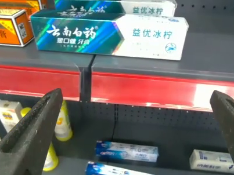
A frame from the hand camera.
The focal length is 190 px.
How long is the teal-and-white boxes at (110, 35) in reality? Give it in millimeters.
213 mm
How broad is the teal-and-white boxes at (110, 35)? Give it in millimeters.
58 mm
